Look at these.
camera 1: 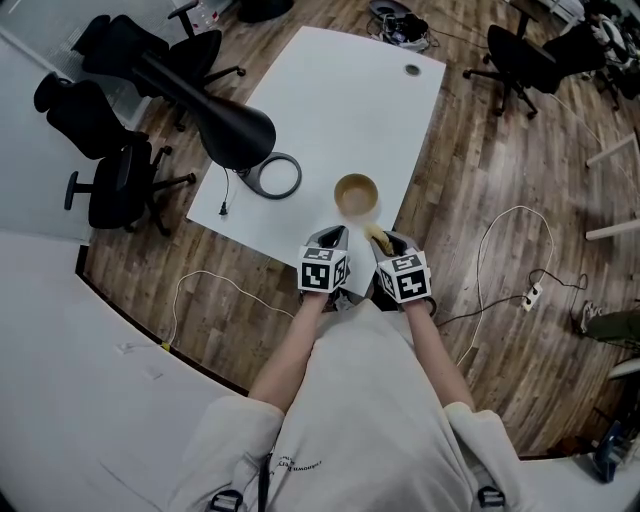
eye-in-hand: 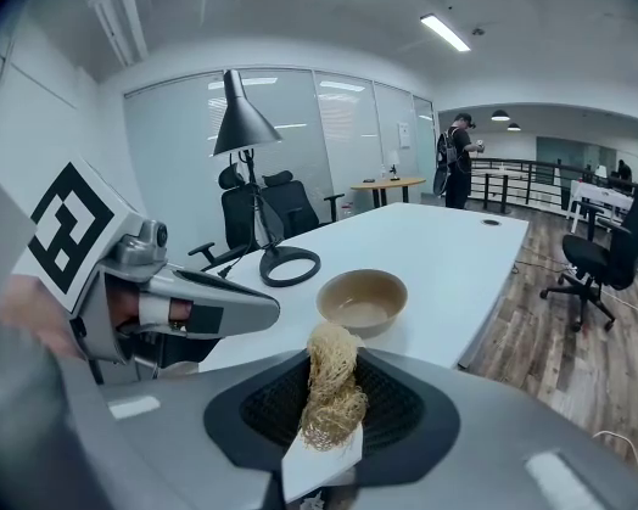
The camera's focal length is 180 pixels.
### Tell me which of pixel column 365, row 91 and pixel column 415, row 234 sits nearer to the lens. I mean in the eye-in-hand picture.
Pixel column 415, row 234 is closest.

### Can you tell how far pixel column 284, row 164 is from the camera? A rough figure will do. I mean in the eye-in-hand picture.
2.0 m from the camera.

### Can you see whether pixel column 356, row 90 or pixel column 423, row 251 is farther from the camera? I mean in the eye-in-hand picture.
Pixel column 356, row 90, it's more distant.

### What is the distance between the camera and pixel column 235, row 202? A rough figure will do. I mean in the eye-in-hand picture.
Close to 1.4 m.

